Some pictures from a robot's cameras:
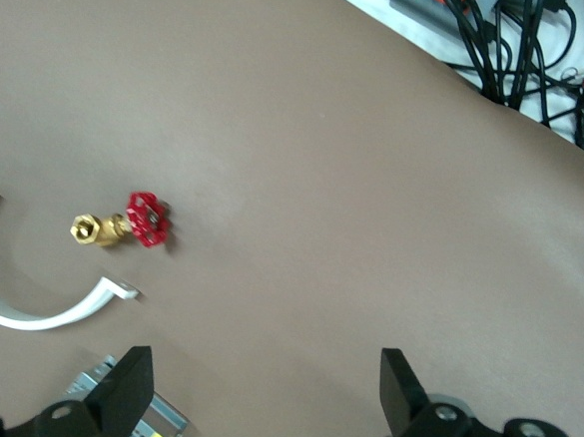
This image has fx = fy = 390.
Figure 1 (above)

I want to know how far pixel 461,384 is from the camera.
352 millimetres
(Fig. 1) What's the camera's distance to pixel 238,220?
371 millimetres
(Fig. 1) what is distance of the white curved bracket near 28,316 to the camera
360 millimetres
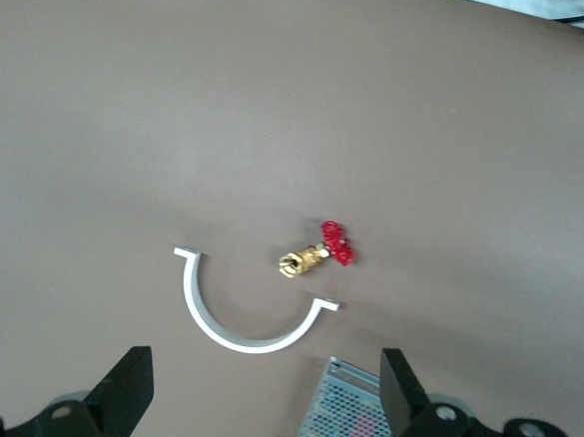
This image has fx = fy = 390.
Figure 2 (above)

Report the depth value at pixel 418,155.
424 millimetres
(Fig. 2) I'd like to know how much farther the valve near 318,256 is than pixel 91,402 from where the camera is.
305 millimetres
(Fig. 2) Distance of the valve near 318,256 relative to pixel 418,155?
156 millimetres
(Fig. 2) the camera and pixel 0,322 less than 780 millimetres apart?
yes
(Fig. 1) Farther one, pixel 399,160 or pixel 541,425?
pixel 399,160
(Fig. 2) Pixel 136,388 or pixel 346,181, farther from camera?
pixel 346,181
